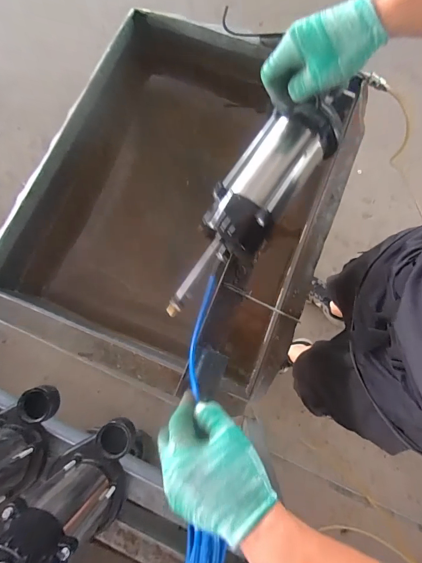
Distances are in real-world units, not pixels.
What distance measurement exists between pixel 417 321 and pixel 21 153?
5.359ft

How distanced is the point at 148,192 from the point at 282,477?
1099 millimetres

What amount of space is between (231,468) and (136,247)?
0.630 meters

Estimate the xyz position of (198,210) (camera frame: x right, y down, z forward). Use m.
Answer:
(-0.030, -0.191, 0.821)

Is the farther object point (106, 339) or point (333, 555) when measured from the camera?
point (106, 339)

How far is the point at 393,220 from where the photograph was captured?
4.420 ft

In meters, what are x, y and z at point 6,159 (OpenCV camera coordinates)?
(-0.873, -0.526, 1.367)

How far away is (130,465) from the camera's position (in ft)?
1.792

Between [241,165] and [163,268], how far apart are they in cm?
46.2

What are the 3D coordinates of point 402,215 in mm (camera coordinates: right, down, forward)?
(858, -297, 1342)

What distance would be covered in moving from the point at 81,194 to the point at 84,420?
93.1cm

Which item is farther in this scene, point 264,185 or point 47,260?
point 47,260

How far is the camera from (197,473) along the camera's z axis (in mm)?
296

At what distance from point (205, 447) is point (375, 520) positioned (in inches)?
48.15

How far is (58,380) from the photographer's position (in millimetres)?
1329

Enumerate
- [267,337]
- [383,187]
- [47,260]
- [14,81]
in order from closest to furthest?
[267,337] → [47,260] → [383,187] → [14,81]

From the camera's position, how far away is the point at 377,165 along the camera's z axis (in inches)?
53.32

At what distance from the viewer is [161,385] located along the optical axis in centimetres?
56.5

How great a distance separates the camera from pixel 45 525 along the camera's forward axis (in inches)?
14.22

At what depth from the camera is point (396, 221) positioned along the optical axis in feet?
4.434

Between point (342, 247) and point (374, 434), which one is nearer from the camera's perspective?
point (374, 434)

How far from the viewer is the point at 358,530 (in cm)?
111.3

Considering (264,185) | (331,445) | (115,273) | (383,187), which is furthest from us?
(383,187)
